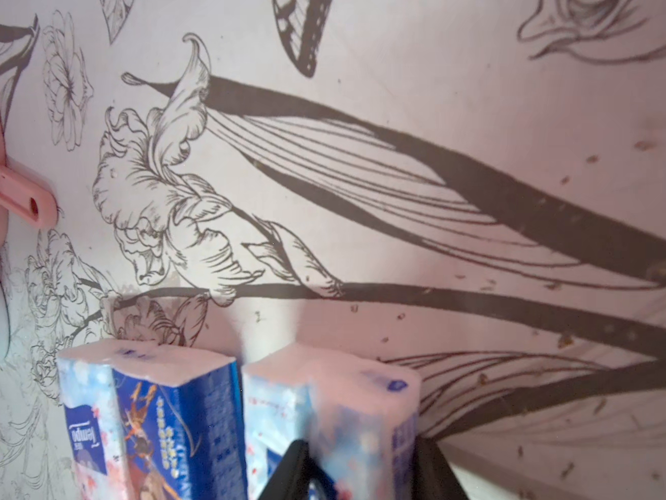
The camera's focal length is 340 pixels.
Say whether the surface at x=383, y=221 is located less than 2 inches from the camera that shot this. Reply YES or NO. NO
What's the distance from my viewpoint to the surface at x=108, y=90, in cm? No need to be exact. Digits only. 18
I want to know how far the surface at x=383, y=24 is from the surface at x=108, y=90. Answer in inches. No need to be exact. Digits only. 6
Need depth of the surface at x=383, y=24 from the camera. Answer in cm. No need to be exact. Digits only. 10
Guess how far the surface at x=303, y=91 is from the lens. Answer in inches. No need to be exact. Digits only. 4
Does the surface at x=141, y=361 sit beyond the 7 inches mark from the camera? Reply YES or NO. NO
